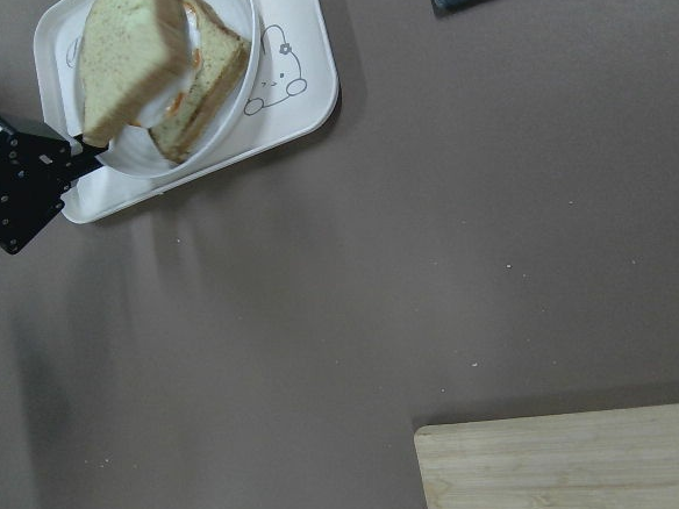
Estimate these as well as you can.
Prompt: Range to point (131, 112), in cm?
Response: 40.4 cm

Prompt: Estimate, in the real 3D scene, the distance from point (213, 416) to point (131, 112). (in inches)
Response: 9.9 in

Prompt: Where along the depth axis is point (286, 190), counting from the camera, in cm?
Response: 42.1 cm

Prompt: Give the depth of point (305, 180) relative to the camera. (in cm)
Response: 41.4 cm

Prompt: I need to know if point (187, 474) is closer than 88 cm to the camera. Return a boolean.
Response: true

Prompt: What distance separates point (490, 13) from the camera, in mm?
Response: 353 mm

